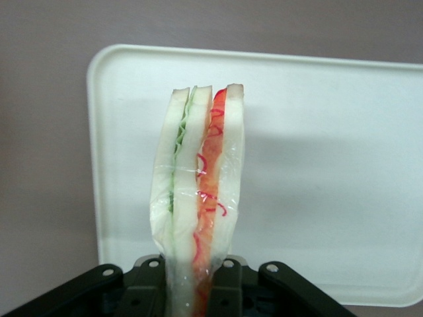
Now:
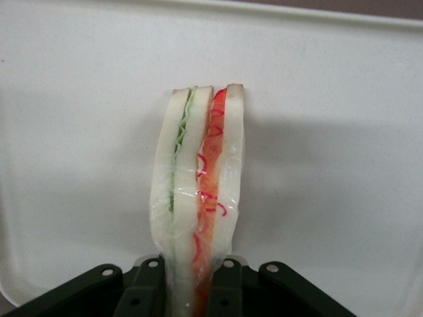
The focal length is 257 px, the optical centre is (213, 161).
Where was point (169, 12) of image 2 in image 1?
[247, 63]
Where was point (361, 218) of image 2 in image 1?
[383, 206]
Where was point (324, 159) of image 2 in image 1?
[355, 163]
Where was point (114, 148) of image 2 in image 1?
hidden
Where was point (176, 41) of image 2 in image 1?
[251, 83]
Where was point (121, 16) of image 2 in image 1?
[213, 67]
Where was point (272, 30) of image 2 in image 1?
[318, 73]
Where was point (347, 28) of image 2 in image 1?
[370, 71]
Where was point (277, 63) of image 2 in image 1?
[321, 96]
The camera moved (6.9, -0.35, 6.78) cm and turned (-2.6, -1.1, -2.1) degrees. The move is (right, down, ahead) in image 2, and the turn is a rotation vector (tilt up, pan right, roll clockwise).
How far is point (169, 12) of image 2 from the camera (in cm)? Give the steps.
In image 1: (247, 63)
Lens distortion: small
Without the rotation = (247, 63) rotated by (2.6, 1.1, 2.1) degrees = (257, 51)
Shift in x = 257 - 169 = 88 px
Pixels from centre = 257 - 213 = 44 px
Depth = (focal length * move right - pixels from centre * move ahead) / shift = (257 * 6.9 - 44 * 6.78) / 88 = (1773.3 - 298.32) / 88 = 1474.98 / 88 = 16.8 cm
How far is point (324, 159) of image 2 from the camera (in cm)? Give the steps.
In image 1: (355, 163)
Lens distortion: small
Without the rotation = (355, 163) rotated by (2.6, 1.1, 2.1) degrees = (362, 157)
Shift in x = 362 - 324 = 38 px
Pixels from centre = 362 - 213 = 149 px
Depth = (focal length * move right - pixels from centre * move ahead) / shift = (257 * 6.9 - 149 * 6.78) / 38 = (1773.3 - 1010.22) / 38 = 763.08 / 38 = 20.1 cm
